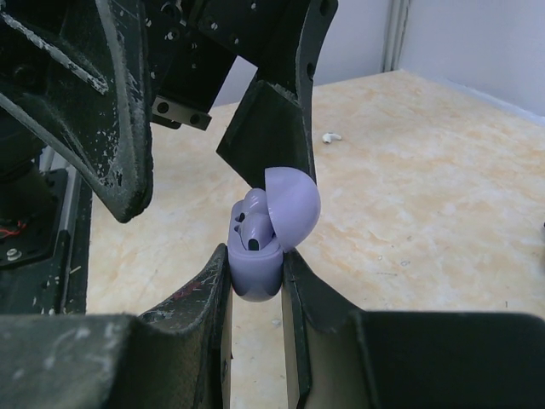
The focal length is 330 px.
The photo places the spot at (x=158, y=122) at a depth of 17.2 centimetres.
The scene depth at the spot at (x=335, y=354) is 4.6 centimetres.
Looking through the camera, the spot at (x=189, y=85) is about 17.4 centimetres away.
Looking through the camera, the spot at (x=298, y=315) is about 8.2 centimetres away.
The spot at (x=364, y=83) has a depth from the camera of 73.9 centimetres.
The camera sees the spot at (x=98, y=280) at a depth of 34.6 centimetres.
